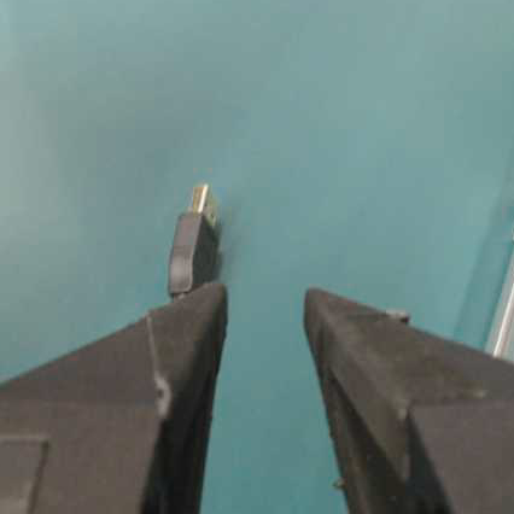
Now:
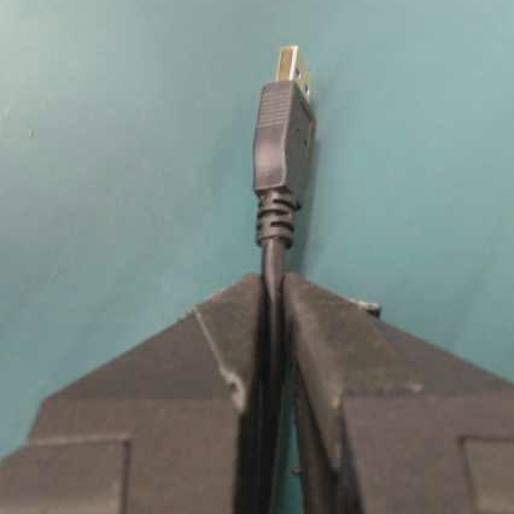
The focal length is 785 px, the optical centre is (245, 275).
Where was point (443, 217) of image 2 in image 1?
[291, 370]
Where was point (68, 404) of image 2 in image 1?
on the gripper
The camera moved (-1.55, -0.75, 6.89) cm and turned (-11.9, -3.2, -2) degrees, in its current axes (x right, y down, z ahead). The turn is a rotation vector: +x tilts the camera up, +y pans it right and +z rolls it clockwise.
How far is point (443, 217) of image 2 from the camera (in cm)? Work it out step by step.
Match in image 1: (291, 370)
Lens distortion: small
Corrected for the turn = (291, 370) rotated by (11.9, 3.2, 2) degrees = (335, 209)
Parallax in x = 335 - 443 = -108 px
Pixels from centre = 335 - 245 = 90 px
Depth = (focal length · move right - pixels from centre · move ahead) / parallax = (785 · (-1.55) - 90 · 6.89) / (-108) = (-1216.75 - 620.1) / (-108) = -1836.85 / (-108) = 17.0 cm
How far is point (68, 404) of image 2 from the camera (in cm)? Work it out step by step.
Match in image 1: it moves with the camera, so can't triangulate
Estimated depth ≈ 8.0 cm
